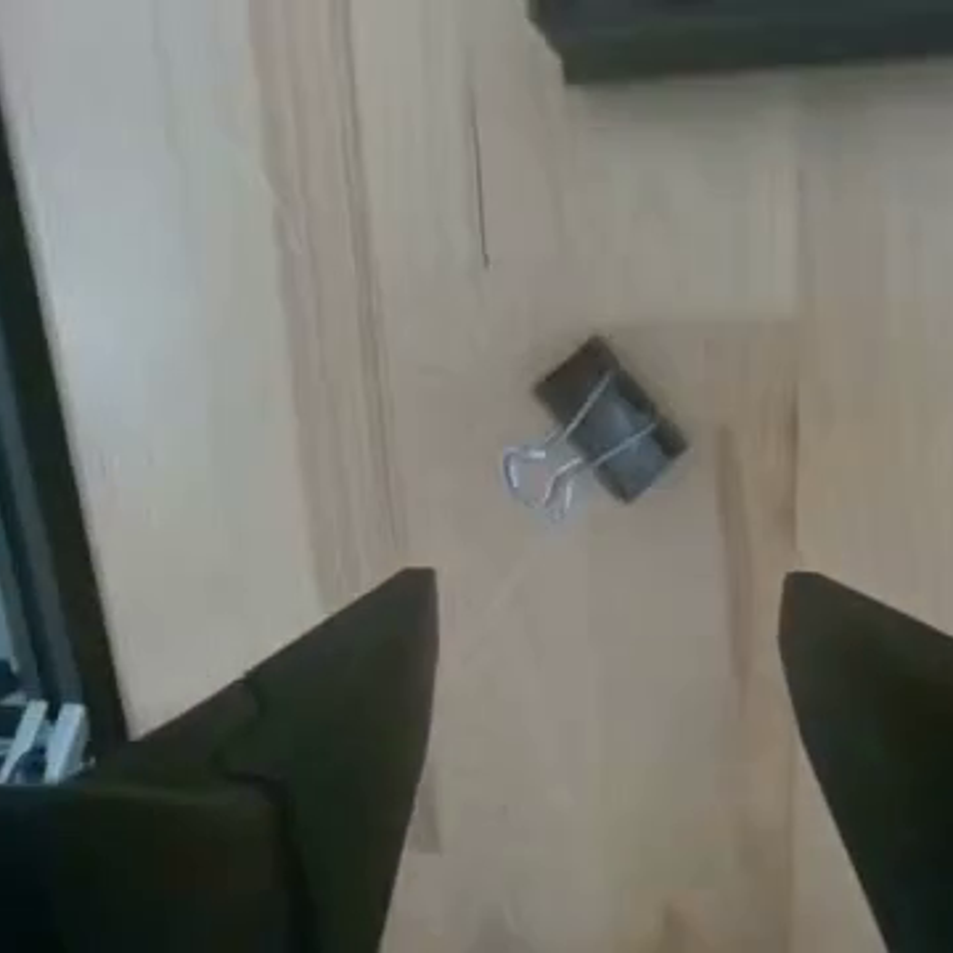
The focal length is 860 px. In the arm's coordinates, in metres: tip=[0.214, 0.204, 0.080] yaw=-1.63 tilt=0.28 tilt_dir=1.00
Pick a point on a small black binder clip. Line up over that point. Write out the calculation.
Small black binder clip: pixel (599, 438)
Where the gripper would land: (689, 479)
Error right in the picture ≈ -0.019 m
Error up in the picture ≈ 0.010 m
Picture right, in the arm's axes = (cos(yaw), sin(yaw)) = (cos(-1.63), sin(-1.63)) = (-0.059, -0.998)
Picture up, in the arm's axes = (-sin(yaw), cos(yaw)) = (0.998, -0.059)
Move = error right * picture right + error up * picture up = -0.019 * (-0.059, -0.998) + 0.010 * (0.998, -0.059) = (0.011, 0.018) m
Goal = tip + move = (0.214, 0.204) + (0.011, 0.018) = (0.225, 0.222) m
Distance to move = sqrt(0.011^2 + 0.018^2) = 0.021 m
Lined up before the move (within 0.02 m)? 0.021 >= 0.02, so no
